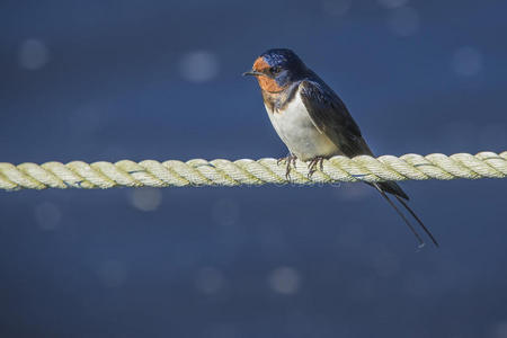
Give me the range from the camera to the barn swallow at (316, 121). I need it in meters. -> 0.585 meters
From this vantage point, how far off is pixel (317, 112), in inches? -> 23.0 inches
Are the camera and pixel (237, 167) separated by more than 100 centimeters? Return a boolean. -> False
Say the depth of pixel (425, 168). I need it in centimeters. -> 49.4 centimeters
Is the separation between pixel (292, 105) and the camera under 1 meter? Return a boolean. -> True
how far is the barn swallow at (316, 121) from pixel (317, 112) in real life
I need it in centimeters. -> 0.5 centimeters
